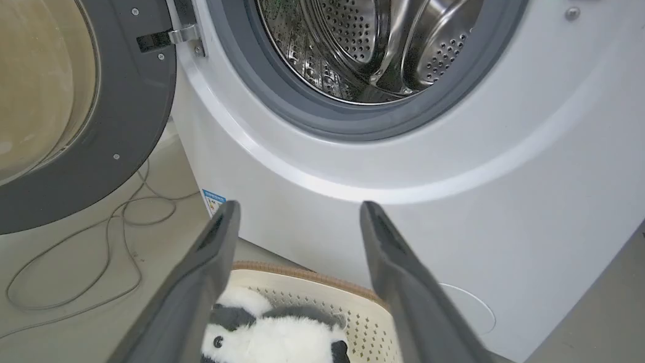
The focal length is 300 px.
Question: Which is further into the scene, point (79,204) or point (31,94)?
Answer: point (79,204)

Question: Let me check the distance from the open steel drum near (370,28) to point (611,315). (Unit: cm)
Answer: 68.4 cm

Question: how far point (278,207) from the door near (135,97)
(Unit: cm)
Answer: 26.4 cm

